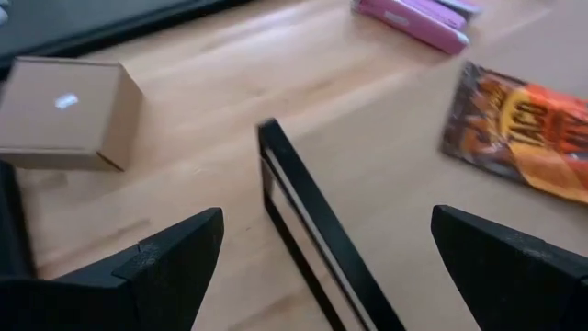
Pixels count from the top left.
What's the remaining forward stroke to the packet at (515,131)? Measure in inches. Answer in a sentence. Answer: Along the gripper's pointing direction, the packet at (515,131) lies ahead of the fingertips by 4 inches.
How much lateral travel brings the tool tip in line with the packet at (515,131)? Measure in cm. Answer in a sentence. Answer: For the fingers to line up with the packet at (515,131), the hand should shift 13 centimetres right.
